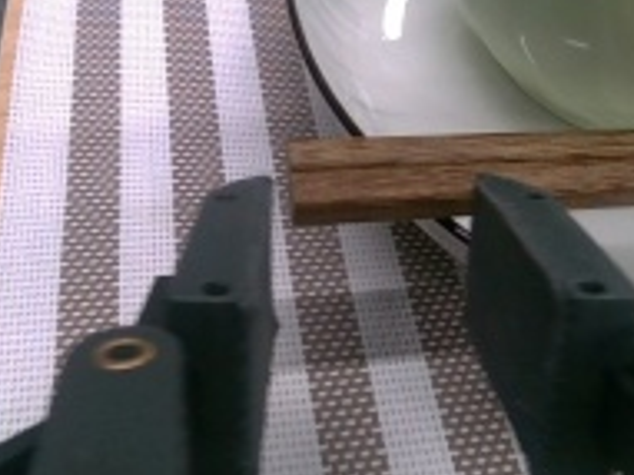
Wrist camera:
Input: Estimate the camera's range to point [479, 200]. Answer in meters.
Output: It's roughly 0.094 meters from the lens.
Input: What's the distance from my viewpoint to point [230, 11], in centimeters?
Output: The camera is 19.1 centimeters from point [230, 11].
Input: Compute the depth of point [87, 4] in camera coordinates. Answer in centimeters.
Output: 18.8 centimeters.
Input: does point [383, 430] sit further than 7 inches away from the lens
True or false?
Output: False.
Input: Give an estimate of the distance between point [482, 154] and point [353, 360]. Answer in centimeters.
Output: It comes to 4.8 centimeters.
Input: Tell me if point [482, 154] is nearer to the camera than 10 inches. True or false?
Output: True.
